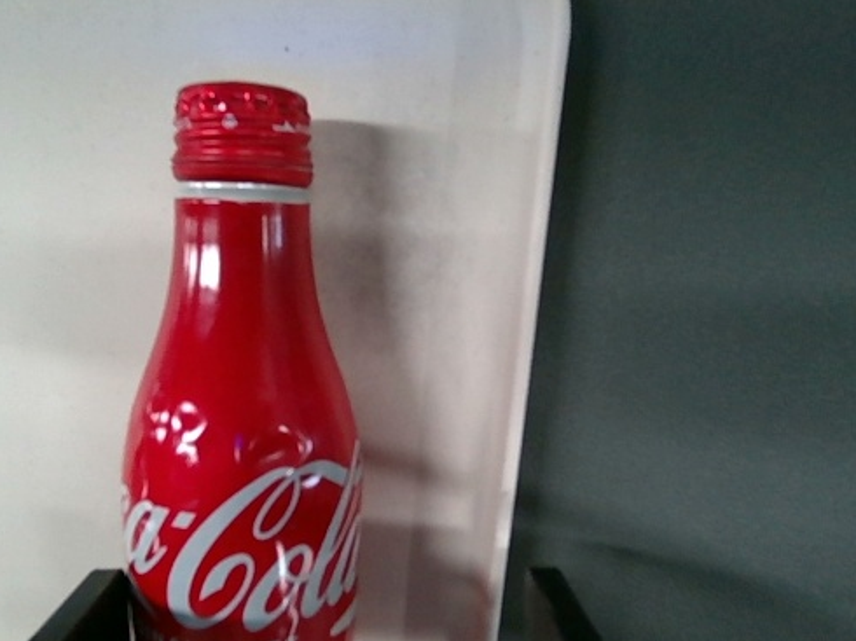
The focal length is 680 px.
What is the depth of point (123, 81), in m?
0.181
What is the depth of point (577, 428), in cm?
16.8
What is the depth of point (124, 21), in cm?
17.8
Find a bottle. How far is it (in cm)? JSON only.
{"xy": [243, 467], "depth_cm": 12.4}
